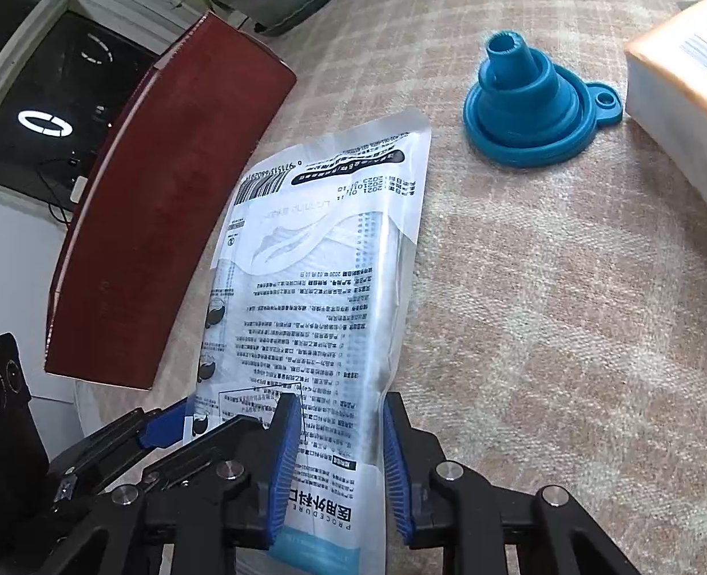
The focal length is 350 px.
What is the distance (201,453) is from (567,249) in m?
0.153

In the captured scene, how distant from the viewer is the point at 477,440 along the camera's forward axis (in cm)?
11.1

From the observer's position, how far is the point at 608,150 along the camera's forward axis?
0.107 metres

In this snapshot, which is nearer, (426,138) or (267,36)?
(426,138)

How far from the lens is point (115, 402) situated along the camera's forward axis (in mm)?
326

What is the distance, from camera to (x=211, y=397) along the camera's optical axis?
0.502ft

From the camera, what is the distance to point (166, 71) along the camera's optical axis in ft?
0.624

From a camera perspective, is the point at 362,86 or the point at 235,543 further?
the point at 362,86

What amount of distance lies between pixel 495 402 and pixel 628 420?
1.94 inches

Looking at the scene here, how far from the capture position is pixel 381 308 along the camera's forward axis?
0.407 feet

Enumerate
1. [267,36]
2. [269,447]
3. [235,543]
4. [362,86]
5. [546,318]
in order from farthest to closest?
[267,36] > [362,86] > [546,318] > [269,447] > [235,543]

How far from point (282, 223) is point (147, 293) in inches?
6.05

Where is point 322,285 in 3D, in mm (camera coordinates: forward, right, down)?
(139, -12, -1)

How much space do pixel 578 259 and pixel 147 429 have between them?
0.681 feet

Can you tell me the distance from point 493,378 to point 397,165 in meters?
0.093

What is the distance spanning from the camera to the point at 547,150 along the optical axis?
11.7cm

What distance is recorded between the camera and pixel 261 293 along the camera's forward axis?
0.155 meters

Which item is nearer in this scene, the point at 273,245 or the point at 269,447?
the point at 269,447

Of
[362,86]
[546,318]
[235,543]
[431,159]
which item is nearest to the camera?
[235,543]

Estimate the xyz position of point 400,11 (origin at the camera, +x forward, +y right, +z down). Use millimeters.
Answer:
(215, 40, -218)

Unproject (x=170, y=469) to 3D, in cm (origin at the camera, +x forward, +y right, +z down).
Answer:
(10.4, -6.7, 6.6)

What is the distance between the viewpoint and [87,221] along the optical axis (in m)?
0.191
